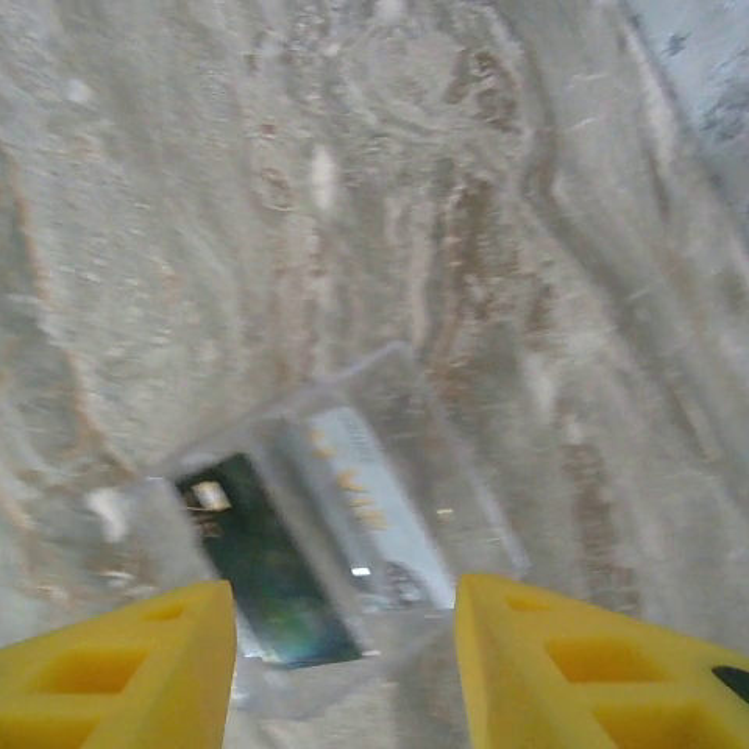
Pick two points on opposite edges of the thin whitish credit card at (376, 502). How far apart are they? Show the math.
Real size ≈ 9.9 cm
Opposite edges: (326, 412), (436, 607)
Apparent size = √((436 − 326)² + (607 − 412)²) = 224 px
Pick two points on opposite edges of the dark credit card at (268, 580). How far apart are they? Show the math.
Real size ≈ 8.4 cm
Opposite edges: (204, 469), (317, 664)
Apparent size = √((317 − 204)² + (664 − 469)²) = 225 px
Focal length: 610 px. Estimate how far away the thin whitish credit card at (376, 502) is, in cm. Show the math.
Distance from the camera = focal length × real size / apparent size = 610 × 9.9 / 224 = 27.0 cm
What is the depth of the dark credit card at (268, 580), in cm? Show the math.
Distance from the camera = focal length × real size / apparent size = 610 × 8.4 / 225 = 22.8 cm
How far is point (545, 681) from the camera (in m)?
0.061
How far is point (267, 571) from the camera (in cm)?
22.2
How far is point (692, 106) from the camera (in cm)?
38.5
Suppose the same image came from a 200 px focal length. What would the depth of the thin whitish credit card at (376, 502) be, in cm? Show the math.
Distance from the camera = focal length × real size / apparent size = 200 × 9.9 / 224 = 8.8 cm
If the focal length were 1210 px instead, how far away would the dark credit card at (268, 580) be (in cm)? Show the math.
Distance from the camera = focal length × real size / apparent size = 1210 × 8.4 / 225 = 45.2 cm
